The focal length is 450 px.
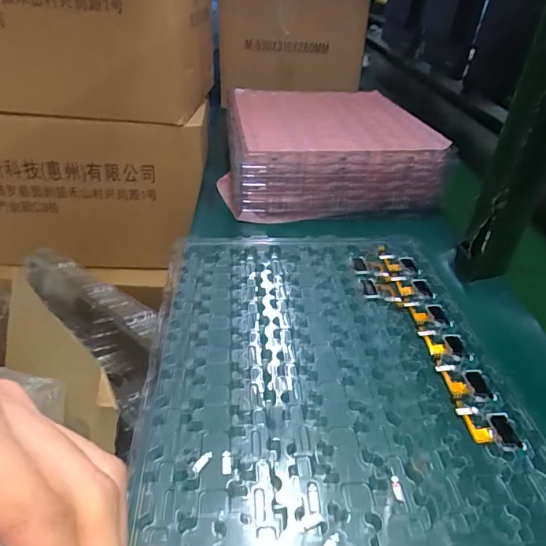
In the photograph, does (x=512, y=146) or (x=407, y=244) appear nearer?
(x=512, y=146)

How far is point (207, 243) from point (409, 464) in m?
0.33

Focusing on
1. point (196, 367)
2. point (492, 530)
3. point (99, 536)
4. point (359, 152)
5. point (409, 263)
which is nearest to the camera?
point (99, 536)

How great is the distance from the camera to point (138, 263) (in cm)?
81.5

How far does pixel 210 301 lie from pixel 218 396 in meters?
0.12

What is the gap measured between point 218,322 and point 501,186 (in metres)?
0.31

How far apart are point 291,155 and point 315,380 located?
329mm

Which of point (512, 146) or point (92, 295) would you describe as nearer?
point (512, 146)

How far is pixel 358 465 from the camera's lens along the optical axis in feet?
1.03

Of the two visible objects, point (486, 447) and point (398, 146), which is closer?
point (486, 447)

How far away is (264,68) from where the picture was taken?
109.9 cm

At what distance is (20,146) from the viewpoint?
2.299ft

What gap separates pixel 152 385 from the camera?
36.8cm

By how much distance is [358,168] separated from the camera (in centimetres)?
61.1

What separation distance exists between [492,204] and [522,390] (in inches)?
7.26

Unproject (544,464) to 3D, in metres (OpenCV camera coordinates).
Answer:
(0.195, 0.138, 0.319)

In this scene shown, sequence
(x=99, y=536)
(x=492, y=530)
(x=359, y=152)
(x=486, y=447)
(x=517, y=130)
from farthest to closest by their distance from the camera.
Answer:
(x=359, y=152) → (x=517, y=130) → (x=486, y=447) → (x=492, y=530) → (x=99, y=536)

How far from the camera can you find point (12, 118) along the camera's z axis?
0.68 m

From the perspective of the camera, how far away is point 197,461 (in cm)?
31.3

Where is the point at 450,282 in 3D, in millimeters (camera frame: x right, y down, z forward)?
(199, 10, 500)

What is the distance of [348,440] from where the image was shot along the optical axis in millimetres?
334

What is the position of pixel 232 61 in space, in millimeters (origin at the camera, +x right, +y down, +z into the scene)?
(-98, -513, 1080)

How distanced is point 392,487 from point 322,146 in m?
0.46
